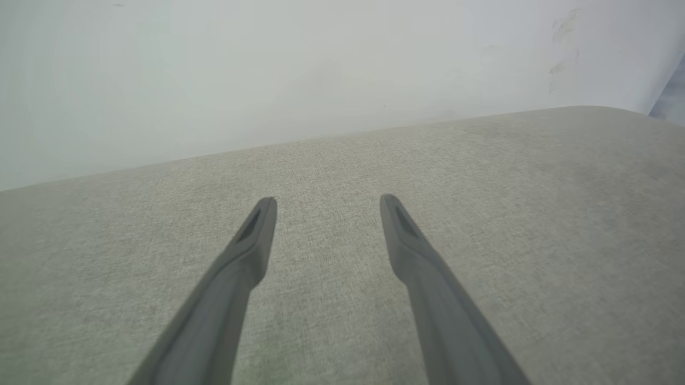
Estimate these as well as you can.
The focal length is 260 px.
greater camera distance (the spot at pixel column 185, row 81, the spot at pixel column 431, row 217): spot at pixel column 185, row 81
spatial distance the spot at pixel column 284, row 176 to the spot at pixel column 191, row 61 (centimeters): 32.0
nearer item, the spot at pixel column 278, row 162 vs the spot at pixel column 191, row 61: spot at pixel column 278, row 162
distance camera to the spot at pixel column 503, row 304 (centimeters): 13.5
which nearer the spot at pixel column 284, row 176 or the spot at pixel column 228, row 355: spot at pixel column 228, row 355
